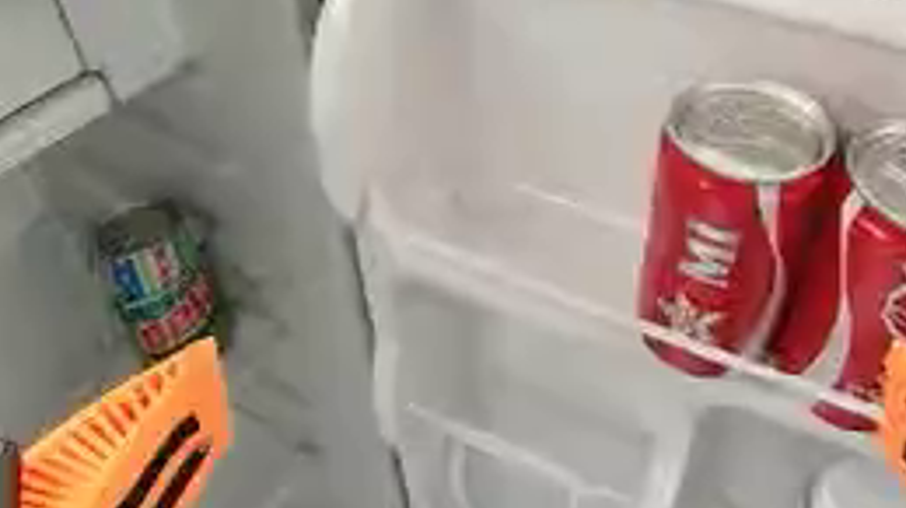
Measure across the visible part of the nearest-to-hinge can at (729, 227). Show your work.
True span ~ 5.4 cm
Endpoints: (647, 217), (813, 239)
Span in pixels = sqrt((813 - 647)**2 + (239 - 217)**2) = 167 px
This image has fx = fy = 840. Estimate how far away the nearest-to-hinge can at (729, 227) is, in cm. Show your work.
Distance = focal length * true span / span in pixels = 840 * 5.4 / 167 = 27.2 cm
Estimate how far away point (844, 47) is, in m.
0.270
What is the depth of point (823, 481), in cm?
35.4
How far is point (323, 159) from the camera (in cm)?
31.3
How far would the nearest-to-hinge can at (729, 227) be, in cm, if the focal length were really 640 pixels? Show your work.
Distance = focal length * true span / span in pixels = 640 * 5.4 / 167 = 20.7 cm
